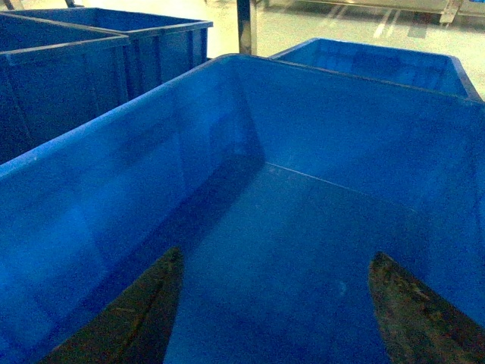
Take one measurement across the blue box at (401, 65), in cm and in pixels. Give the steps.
True span ~ 34.0 cm
Opposite edges: (298, 44), (469, 79)
Span in pixels = sqrt((469 - 298)**2 + (79 - 44)**2) = 175 px
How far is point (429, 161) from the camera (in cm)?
37.2
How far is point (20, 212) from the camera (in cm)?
21.3
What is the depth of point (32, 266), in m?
0.232
